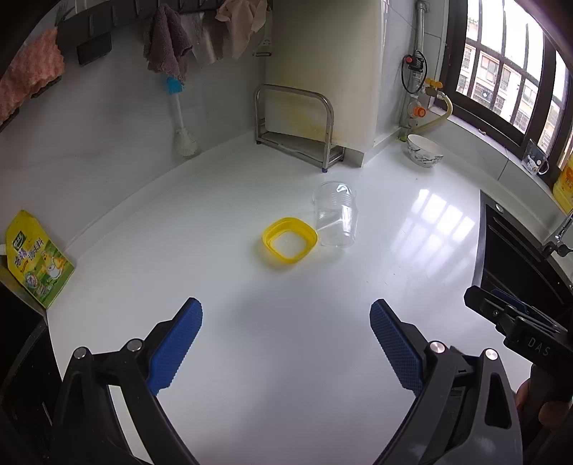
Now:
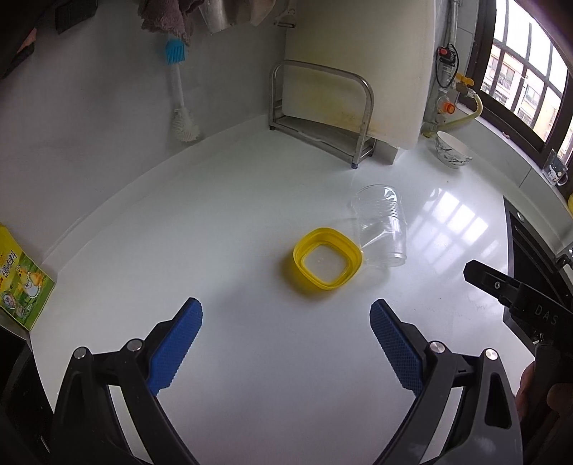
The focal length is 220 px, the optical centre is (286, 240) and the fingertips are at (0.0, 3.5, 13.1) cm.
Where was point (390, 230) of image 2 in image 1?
[343, 217]
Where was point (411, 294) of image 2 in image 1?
[363, 269]
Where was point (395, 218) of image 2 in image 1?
[347, 207]
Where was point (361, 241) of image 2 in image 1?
[318, 226]
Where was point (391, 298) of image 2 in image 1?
[344, 271]
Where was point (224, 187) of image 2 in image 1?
[216, 191]
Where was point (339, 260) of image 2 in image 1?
[300, 241]
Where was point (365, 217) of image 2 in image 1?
[322, 208]
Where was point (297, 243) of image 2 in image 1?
[266, 229]
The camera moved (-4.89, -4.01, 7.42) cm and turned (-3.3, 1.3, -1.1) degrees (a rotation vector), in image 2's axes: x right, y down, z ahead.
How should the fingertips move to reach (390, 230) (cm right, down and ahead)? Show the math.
Match in image 1: (343, 217)
Lens distortion: too large to triangulate
Depth ≈ 24.7 cm
Right of the camera ≈ 12.6 cm
Down from the camera ≈ -1.1 cm
From the fingertips = (right, down, depth) − fingertips = (12.6, -1.1, 24.7) − (0.0, 3.5, 13.1) = (12.6, -4.6, 11.6) cm
Between the fingers? no
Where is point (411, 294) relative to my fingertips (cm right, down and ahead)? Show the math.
Match in image 1: (363, 269)
Lens distortion: too large to triangulate
Depth ≈ 23.4 cm
Right of the camera ≈ 15.4 cm
Down from the camera ≈ 6.7 cm
From the fingertips = (right, down, depth) − fingertips = (15.4, 6.7, 23.4) − (0.0, 3.5, 13.1) = (15.4, 3.2, 10.3) cm
Between the fingers? no
